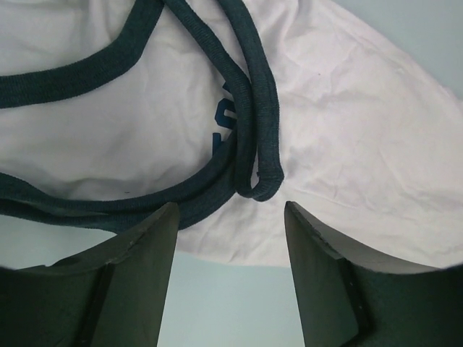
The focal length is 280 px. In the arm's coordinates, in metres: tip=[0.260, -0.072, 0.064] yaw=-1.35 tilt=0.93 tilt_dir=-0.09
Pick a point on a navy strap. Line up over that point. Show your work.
Navy strap: pixel (226, 175)
Where the gripper would land: (204, 201)
Offset right in the picture ≈ 0.016 m
Offset up in the picture ≈ 0.018 m
Picture right, in the arm's axes = (cos(yaw), sin(yaw)) = (cos(-1.35), sin(-1.35)) = (0.219, -0.976)
Picture up, in the arm's axes = (-sin(yaw), cos(yaw)) = (0.976, 0.219)
Move = offset right × picture right + offset up × picture up = 0.016 × (0.219, -0.976) + 0.018 × (0.976, 0.219) = (0.021, -0.012) m
Target = tip + move = (0.260, -0.072) + (0.021, -0.012) = (0.281, -0.084) m
Length of the move = √(0.021² + (-0.012)²) = 0.024 m
Lined up before moving (within 0.02 m)? 0.024 ≥ 0.02, so no
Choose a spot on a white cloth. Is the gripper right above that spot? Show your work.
White cloth: pixel (372, 129)
Where the gripper would land: (204, 201)
Offset right in the picture ≈ 0.149 m
Offset up in the picture ≈ 0.056 m
Picture right, in the arm's axes = (cos(yaw), sin(yaw)) = (cos(-1.35), sin(-1.35)) = (0.219, -0.976)
Picture up, in the arm's axes = (-sin(yaw), cos(yaw)) = (0.976, 0.219)
Move = offset right × picture right + offset up × picture up = 0.149 × (0.219, -0.976) + 0.056 × (0.976, 0.219) = (0.087, -0.133) m
Target = tip + move = (0.260, -0.072) + (0.087, -0.133) = (0.347, -0.205) m
Length of the move = √(0.087² + (-0.133)²) = 0.159 m
Lined up (within 0.02 m)? 0.159 ≥ 0.02, so no
